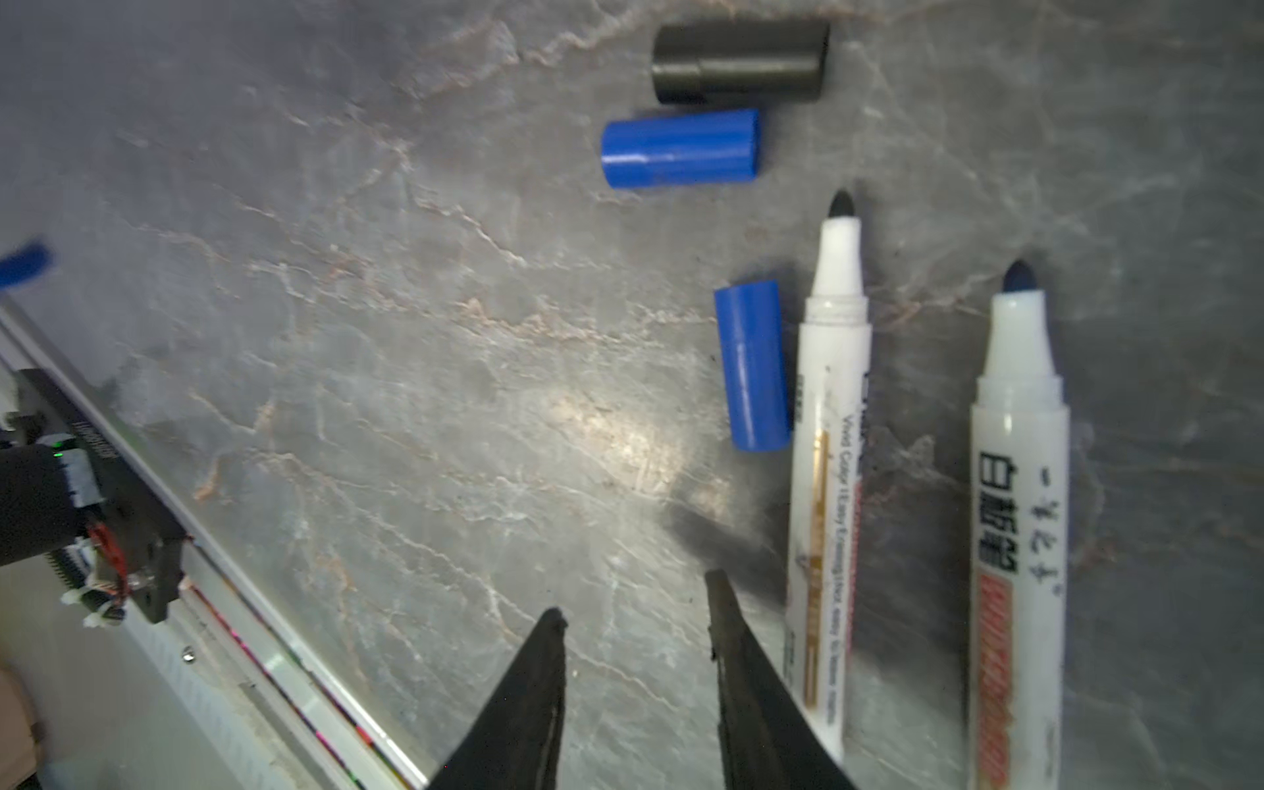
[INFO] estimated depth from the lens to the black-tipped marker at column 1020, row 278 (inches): 3.2
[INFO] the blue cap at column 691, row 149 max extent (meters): 0.035
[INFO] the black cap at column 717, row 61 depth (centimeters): 8.9
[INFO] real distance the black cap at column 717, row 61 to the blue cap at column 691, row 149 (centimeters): 1.6
